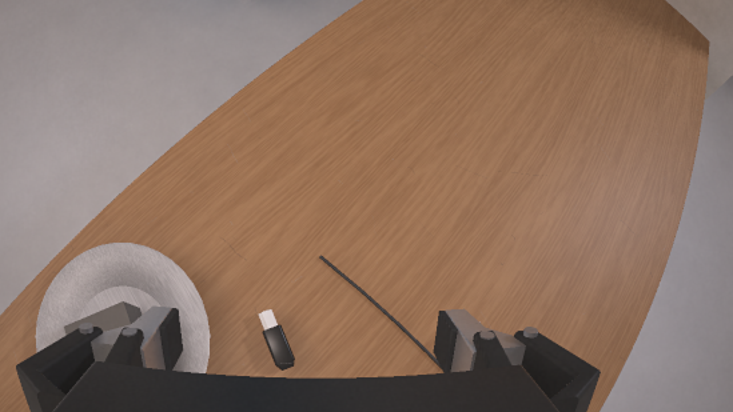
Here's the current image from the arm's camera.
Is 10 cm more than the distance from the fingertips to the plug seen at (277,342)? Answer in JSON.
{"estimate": false}
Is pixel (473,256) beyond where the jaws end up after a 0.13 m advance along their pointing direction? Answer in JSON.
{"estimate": true}
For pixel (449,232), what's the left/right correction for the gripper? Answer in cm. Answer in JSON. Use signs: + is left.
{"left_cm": -13.1}
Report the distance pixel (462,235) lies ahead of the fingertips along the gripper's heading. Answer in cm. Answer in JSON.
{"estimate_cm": 23.5}
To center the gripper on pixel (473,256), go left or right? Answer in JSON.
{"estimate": "right"}
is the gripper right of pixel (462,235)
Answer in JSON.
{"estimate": false}
